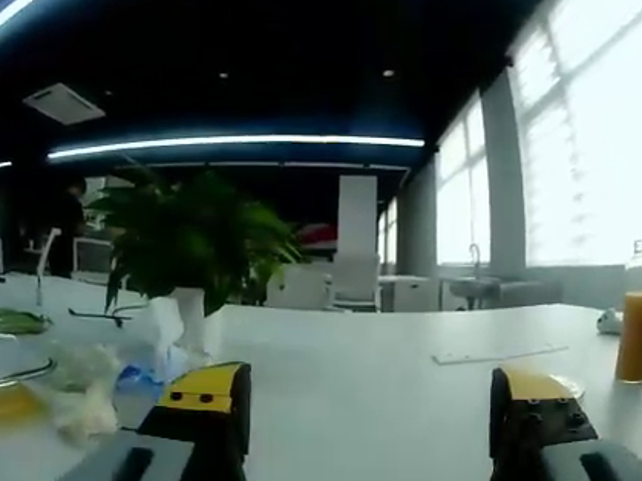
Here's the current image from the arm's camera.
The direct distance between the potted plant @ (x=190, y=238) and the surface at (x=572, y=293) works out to 1.97 meters.
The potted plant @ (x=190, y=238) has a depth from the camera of 0.44 meters.
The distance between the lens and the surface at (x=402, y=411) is 0.38 meters.
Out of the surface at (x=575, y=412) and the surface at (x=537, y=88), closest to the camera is the surface at (x=575, y=412).
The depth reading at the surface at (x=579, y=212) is 1.44 meters.
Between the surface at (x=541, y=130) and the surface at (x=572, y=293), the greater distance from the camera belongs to the surface at (x=541, y=130).
